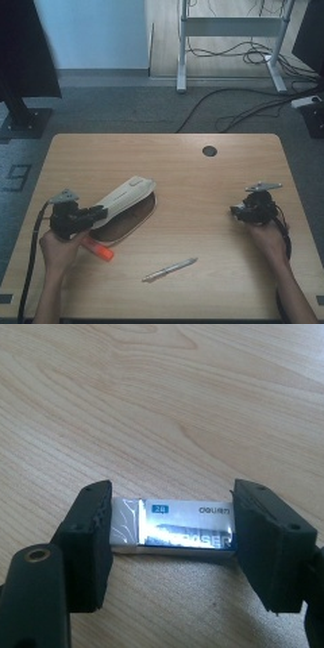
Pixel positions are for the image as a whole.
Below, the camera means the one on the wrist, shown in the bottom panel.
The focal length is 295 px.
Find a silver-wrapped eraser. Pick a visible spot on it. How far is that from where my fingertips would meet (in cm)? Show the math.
Where the fingertips would meet: pixel (169, 502), depth ~ 11.2 cm
Silver-wrapped eraser: pixel (174, 527), depth ~ 8.9 cm
Ahead = object depth - fingertip depth = 8.9 - 11.2 = -2.3 cm
Right of the fingertips ~ 0.0 cm
Down from the fingertips ~ 0.6 cm
Total distance = sqrt(ahead**2 + right**2 + down**2) = sqrt((-2.3)**2 + 0.0**2 + 0.6**2) = 2.4 cm
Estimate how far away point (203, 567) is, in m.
0.105
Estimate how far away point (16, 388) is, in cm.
14.8
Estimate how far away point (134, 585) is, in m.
0.104
